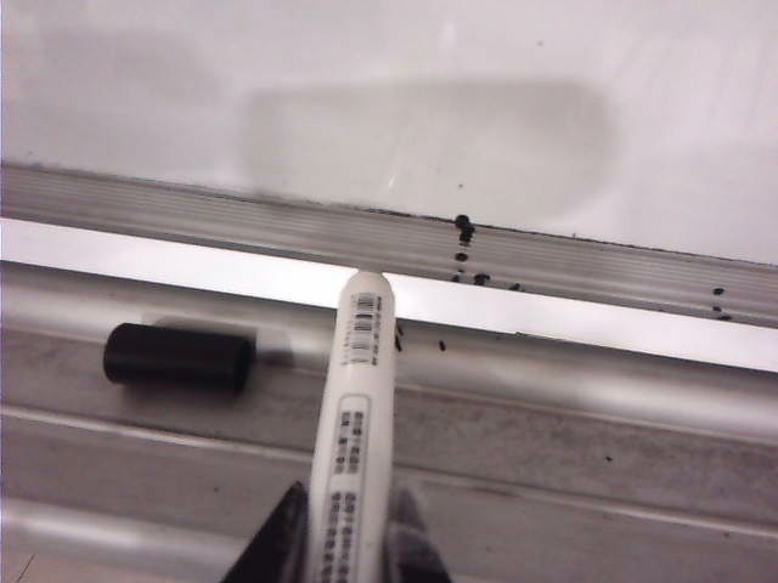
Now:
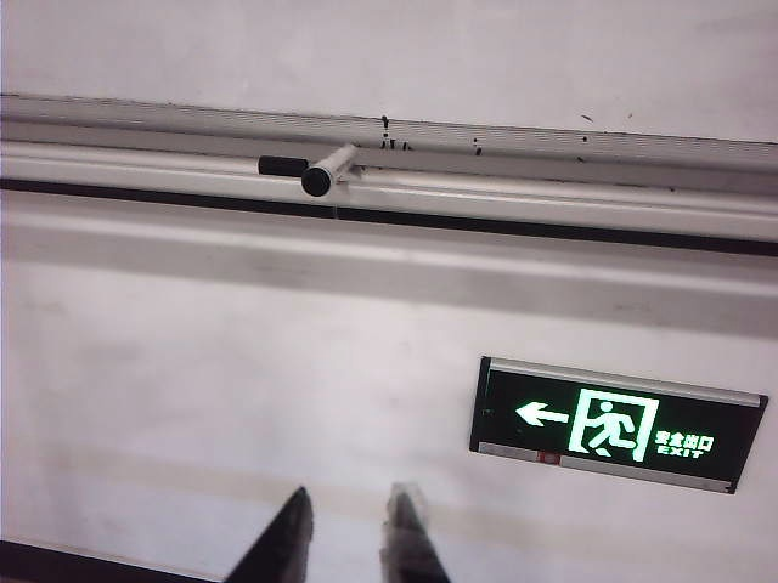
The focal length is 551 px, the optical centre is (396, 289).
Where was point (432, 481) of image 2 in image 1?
out of view
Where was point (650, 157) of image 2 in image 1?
out of view
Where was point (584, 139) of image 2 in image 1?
out of view
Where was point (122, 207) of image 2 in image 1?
out of view
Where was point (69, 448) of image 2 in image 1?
out of view
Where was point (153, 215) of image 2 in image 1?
out of view
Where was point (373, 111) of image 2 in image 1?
[431, 194]
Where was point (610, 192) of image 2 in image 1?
out of view
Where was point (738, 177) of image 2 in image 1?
out of view
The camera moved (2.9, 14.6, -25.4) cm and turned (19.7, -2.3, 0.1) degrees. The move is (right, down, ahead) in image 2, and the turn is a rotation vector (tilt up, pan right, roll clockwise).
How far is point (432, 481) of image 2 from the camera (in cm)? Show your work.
Same point in image 1: out of view, so can't triangulate
Depth by eye ≈ 50.1 cm
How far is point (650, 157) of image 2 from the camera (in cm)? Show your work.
Same point in image 1: out of view, so can't triangulate
Depth by eye ≈ 36.2 cm
